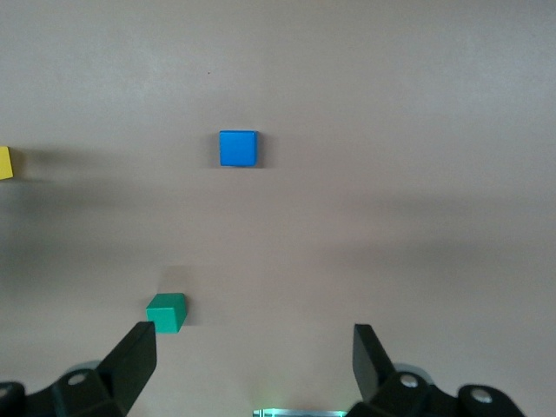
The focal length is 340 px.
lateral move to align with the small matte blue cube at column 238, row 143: 46 mm left.
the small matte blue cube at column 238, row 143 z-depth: 480 mm.
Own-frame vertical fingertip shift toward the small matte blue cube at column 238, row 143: Up.
